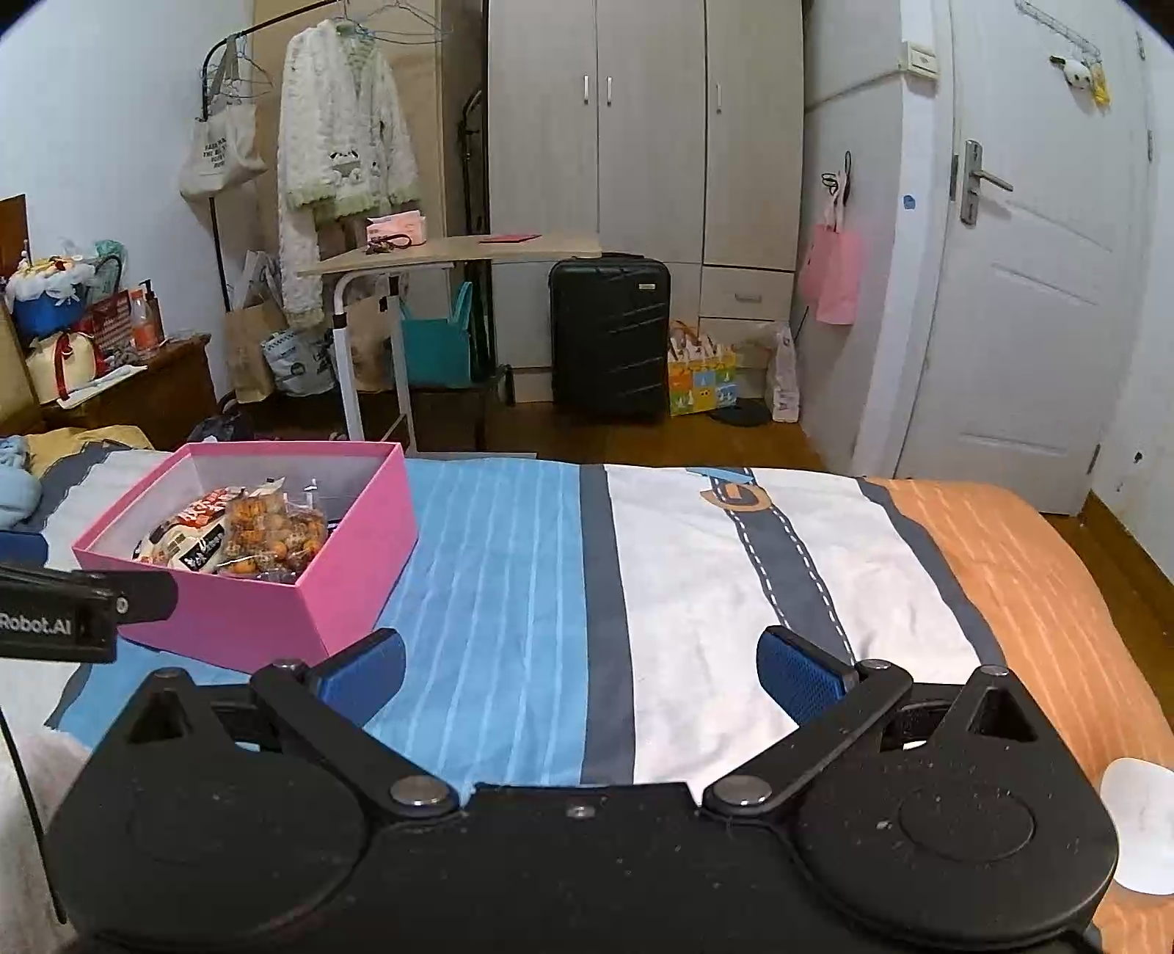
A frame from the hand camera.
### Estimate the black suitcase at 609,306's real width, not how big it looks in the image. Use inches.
Close to 13.8in.

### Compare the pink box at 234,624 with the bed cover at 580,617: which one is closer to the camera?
The pink box is closest.

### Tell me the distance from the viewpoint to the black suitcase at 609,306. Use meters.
The depth is 1.529m.

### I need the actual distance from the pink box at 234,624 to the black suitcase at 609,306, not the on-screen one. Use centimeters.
My estimate is 141.1cm.

